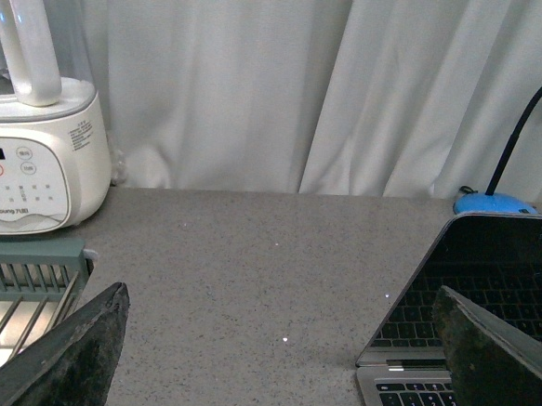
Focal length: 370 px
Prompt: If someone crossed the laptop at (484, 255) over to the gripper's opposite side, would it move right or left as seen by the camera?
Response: left

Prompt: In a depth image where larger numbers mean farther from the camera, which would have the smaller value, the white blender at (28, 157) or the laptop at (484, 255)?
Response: the laptop

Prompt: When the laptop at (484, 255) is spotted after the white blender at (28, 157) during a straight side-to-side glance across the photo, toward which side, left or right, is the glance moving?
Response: right

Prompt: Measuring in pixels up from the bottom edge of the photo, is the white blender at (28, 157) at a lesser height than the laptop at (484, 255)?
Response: no

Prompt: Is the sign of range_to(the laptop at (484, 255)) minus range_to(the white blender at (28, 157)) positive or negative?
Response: negative

